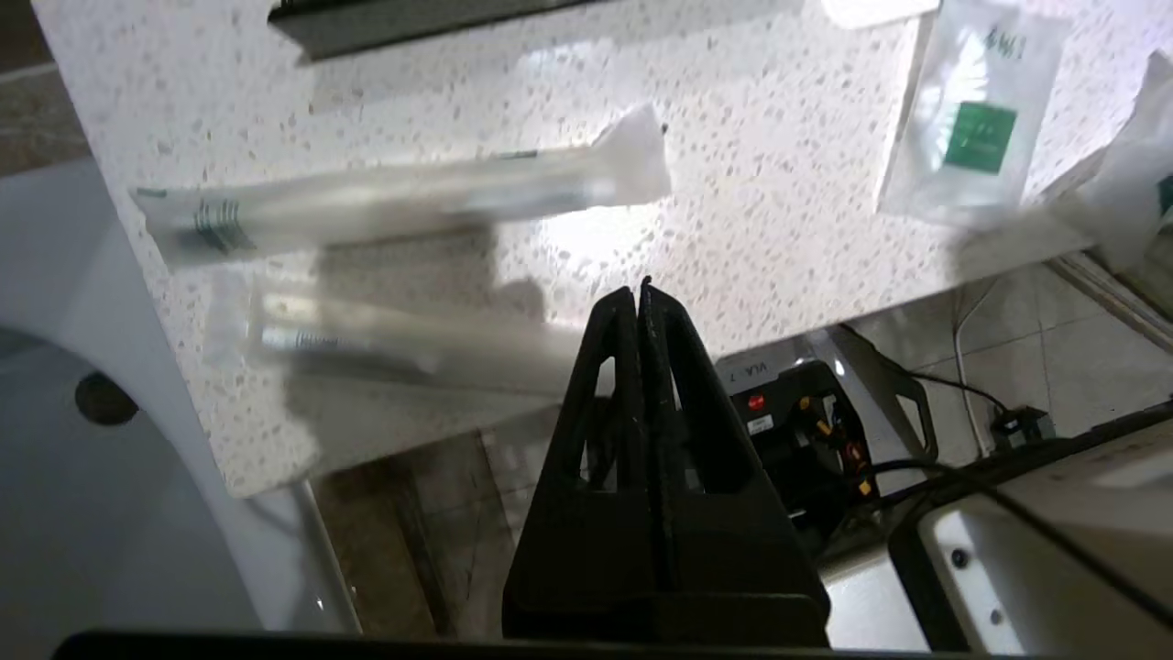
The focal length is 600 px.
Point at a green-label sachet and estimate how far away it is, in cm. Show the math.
Pixel: (976, 120)
Endpoints: (912, 98), (1038, 134)
Span in pixels = √((1038 − 912)² + (134 − 98)²) = 131 px
True span ≈ 6.3 cm
Distance = focal length × true span / span in pixels = 600 × 6.3 / 131 = 28.9 cm
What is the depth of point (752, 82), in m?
0.270
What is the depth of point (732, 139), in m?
0.273
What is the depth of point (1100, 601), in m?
0.263
